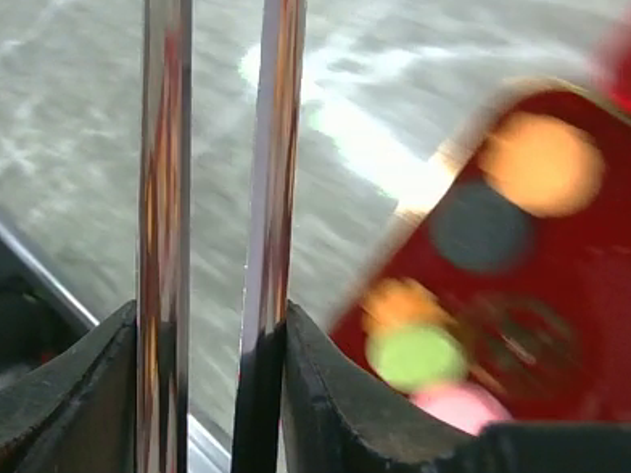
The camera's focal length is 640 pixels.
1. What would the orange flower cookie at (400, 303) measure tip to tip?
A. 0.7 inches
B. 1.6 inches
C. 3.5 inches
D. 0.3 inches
B.
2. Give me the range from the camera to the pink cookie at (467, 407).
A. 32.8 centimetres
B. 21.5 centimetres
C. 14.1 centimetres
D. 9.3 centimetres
A.
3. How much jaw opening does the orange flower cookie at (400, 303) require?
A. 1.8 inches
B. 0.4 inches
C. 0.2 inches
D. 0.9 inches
D.
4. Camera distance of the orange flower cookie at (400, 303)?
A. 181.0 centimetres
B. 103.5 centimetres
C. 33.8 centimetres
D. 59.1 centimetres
C.
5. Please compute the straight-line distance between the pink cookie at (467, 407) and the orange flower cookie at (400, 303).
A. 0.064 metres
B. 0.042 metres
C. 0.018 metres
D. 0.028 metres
A.
